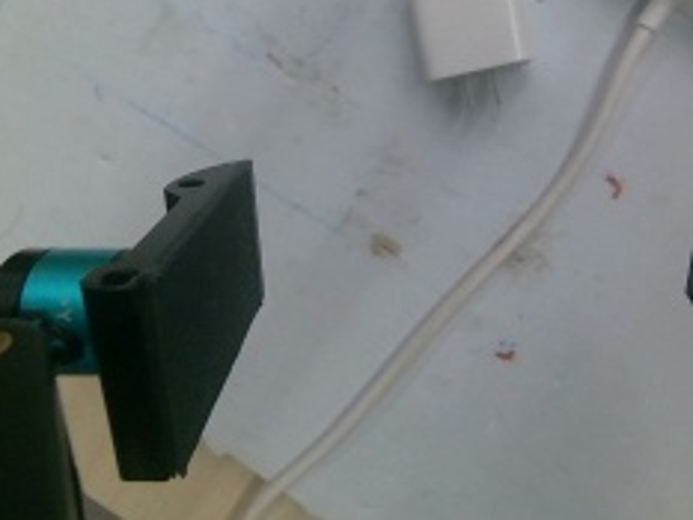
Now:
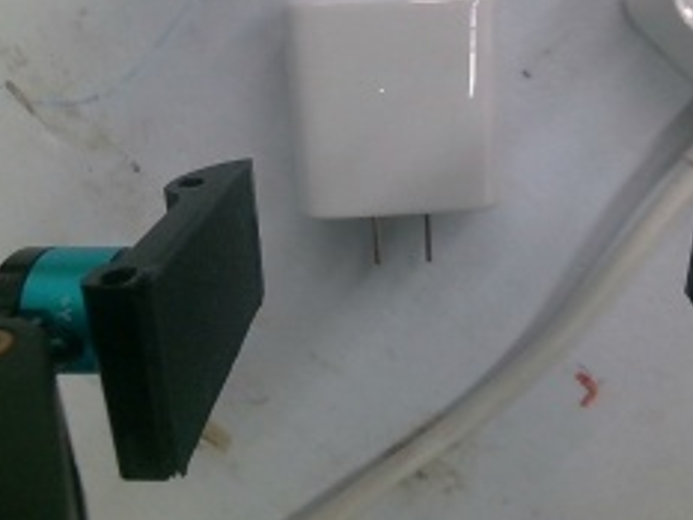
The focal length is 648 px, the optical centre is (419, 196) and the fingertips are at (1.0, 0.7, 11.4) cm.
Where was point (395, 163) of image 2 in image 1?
[469, 43]
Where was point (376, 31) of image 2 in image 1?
out of view
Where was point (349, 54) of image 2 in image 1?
out of view
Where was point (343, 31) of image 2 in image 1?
out of view
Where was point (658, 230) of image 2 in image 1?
[628, 67]
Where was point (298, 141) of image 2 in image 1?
[419, 42]
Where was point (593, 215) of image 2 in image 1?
[594, 73]
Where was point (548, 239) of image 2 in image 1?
[570, 92]
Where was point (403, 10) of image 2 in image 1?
out of view
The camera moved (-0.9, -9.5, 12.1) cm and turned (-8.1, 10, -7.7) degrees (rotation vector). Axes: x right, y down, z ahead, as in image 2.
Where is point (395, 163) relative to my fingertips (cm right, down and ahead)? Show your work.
In image 1: (469, 43)
Lens distortion: small
Corrected for the turn = (469, 43) rotated by (8.1, -10, 7.7) degrees = (383, -57)
Disparity in y = -57 - 163 = -220 px
Pixels from centre = -57 - 196 = -253 px
Depth = (focal length * move down - pixels from centre * move ahead) / disparity = (648 * (-9.5) - (-253) * 12.1) / (-220) = (-6156 - (-3061.3)) / (-220) = -3094.7 / (-220) = 14.1 cm
Right of the camera = (x - centre x) * depth / focal length = (395 - 419) * 14.1 / 648 = -0.5 cm
Down from the camera = (y - centre y) * depth / focal length = (163 - 196) * 14.1 / 648 = -0.7 cm
From the fingertips = (right, down, depth) - fingertips = (-0.5, -0.7, 14.1) - (1.0, 0.7, 11.4) = (-1.5, -1.4, 2.7) cm
If I closed now, would that point be between the fingertips? no
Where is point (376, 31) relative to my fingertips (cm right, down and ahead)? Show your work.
In image 1: out of view, so can't triangulate
Depth by eye ~ 13.6 cm
Right of the camera = (x - centre x) * depth / focal length = (376 - 419) * 13.6 / 648 = -0.9 cm
Down from the camera = (y - centre y) * depth / focal length = (31 - 196) * 13.6 / 648 = -3.5 cm
From the fingertips = (right, down, depth) - fingertips = (-0.9, -3.5, 13.6) - (1.0, 0.7, 11.4) = (-1.9, -4.2, 2.2) cm
If I closed now, would that point be between the fingertips? no
